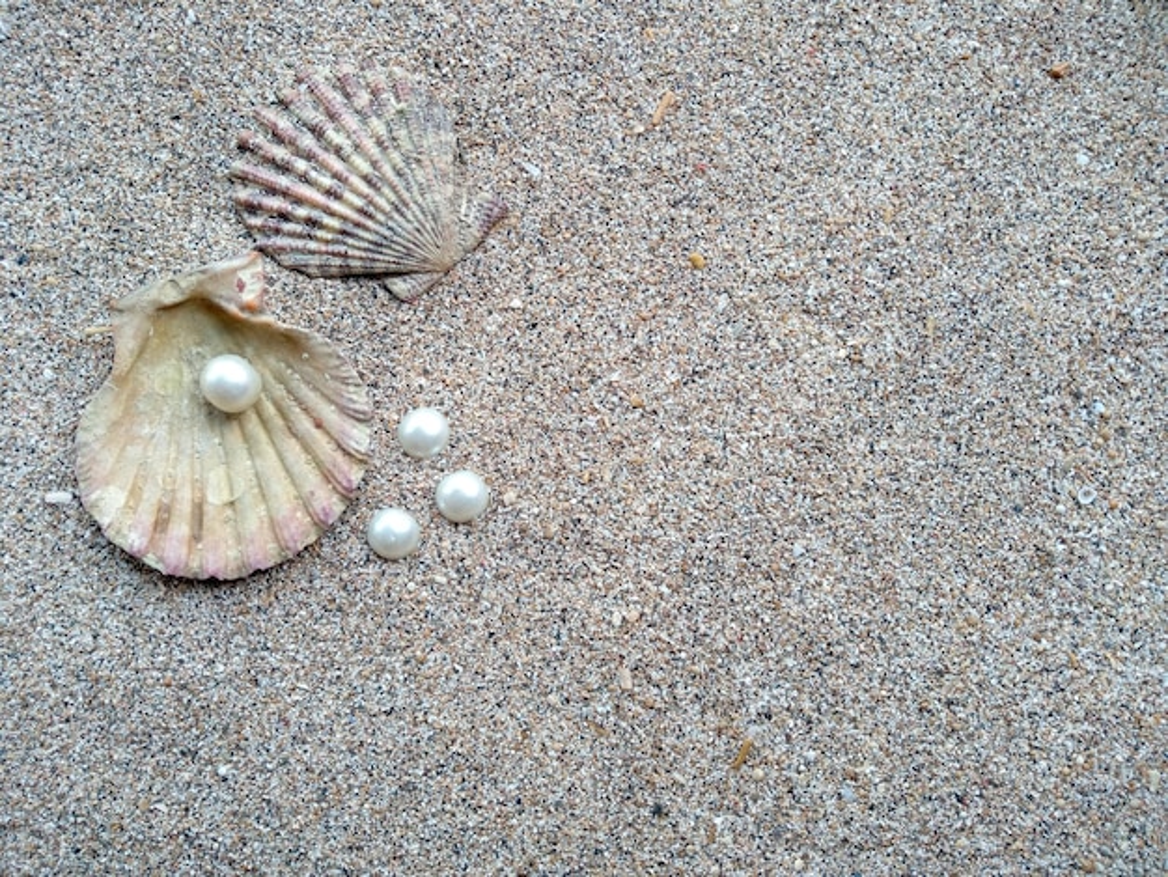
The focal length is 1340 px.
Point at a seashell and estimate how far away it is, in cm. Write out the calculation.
Position in the image: (208, 450)
Opposite edges: (211, 267), (222, 577)
Size in the image = sqrt((222 - 211)**2 + (577 - 267)**2) = 310 px
True size ~ 5.0 cm
Distance = focal length * true size / size in the image = 1340 * 5.0 / 310 = 21.6 cm
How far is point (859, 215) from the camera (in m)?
0.23
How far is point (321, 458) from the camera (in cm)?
21.9
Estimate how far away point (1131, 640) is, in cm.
22.6
